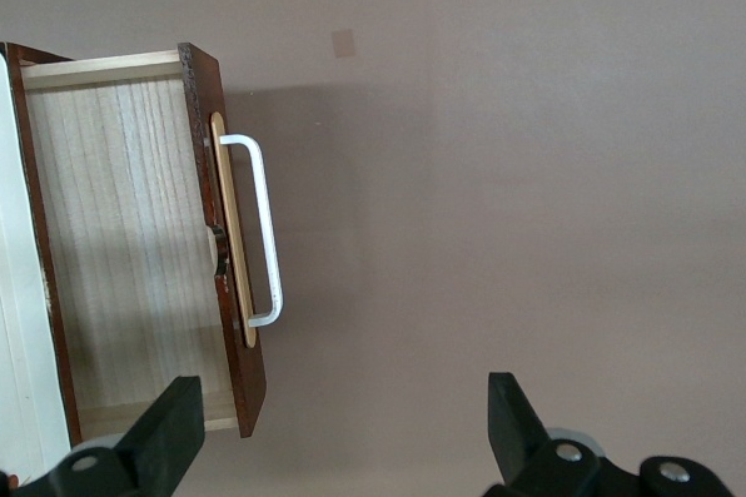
How far apart are the jaw tips and the open drawer @ (124,259)? Round it. Reply in plain English. approx 14 inches
